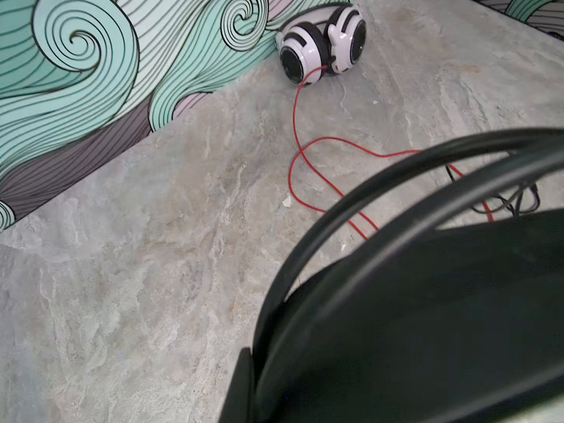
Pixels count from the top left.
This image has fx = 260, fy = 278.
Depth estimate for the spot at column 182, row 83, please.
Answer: ~21.1 in
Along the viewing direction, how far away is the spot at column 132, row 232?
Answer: ~17.7 in
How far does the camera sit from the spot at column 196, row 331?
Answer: ~14.7 in
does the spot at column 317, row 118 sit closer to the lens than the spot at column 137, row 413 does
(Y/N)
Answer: N
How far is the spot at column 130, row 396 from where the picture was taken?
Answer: ~13.6 in
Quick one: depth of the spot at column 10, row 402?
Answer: ~13.9 in
